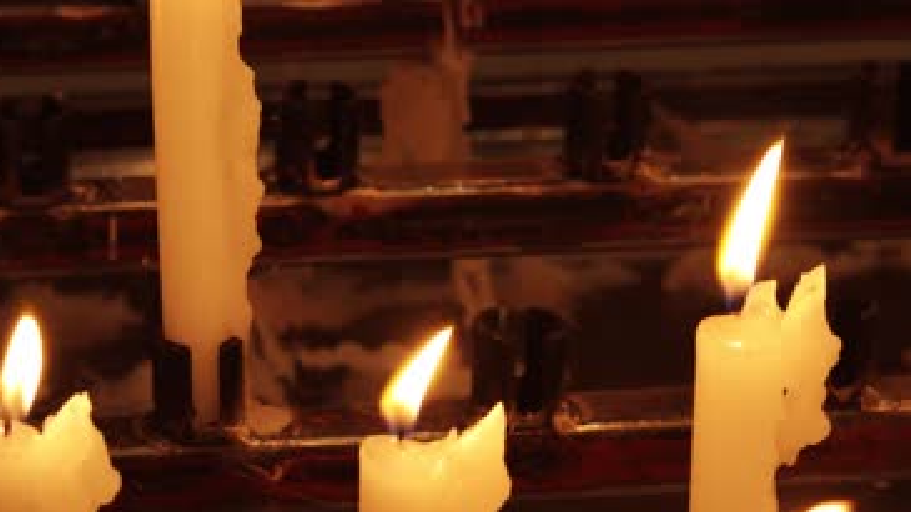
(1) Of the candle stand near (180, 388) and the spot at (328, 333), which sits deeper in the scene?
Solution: the spot at (328, 333)
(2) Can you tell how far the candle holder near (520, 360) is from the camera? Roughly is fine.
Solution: 79 centimeters
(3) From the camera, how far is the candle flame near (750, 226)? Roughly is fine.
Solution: 70 centimeters
